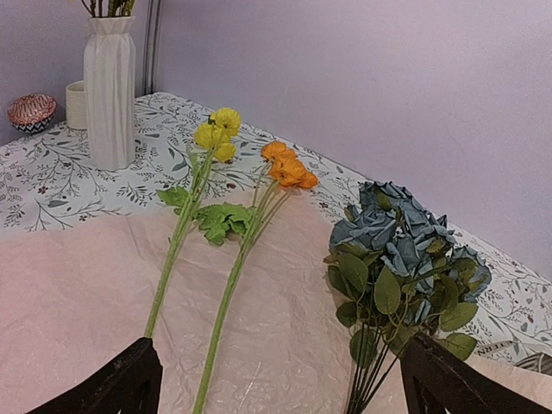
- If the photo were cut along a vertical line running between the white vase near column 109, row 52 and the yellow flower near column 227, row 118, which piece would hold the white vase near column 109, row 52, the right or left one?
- left
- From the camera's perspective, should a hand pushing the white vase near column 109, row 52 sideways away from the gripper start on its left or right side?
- right
